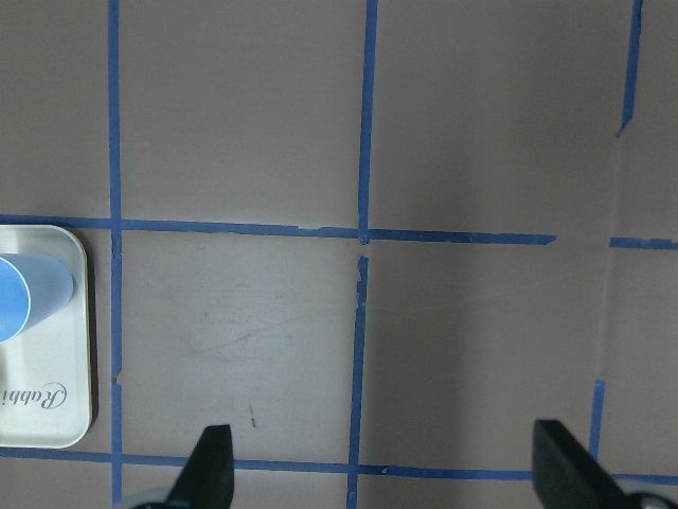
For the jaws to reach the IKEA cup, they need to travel 270 mm left, 6 mm up and 251 mm forward.
